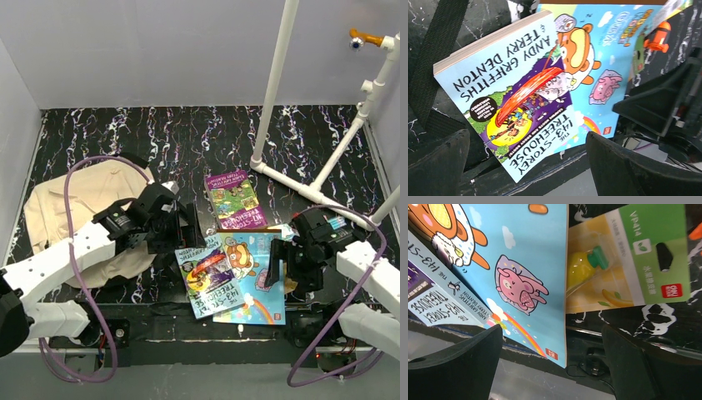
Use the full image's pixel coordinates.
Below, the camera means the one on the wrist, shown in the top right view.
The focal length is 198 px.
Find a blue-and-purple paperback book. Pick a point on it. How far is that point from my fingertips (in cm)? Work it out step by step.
Where the fingertips would meet: pixel (526, 134), depth ≈ 14.9 cm
Blue-and-purple paperback book: pixel (518, 100), depth ≈ 23.6 cm
Ahead = object depth − fingertip depth = 23.6 − 14.9 = 8.7 cm
Right of the fingertips ≈ -1.2 cm
Down from the fingertips ≈ -3.0 cm
Distance = √(ahead² + right² + down²) = √(8.7² + (-1.2)² + (-3.0)²) = 9.3 cm
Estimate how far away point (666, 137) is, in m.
0.37
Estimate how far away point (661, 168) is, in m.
0.08
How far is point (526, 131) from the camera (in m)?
0.27
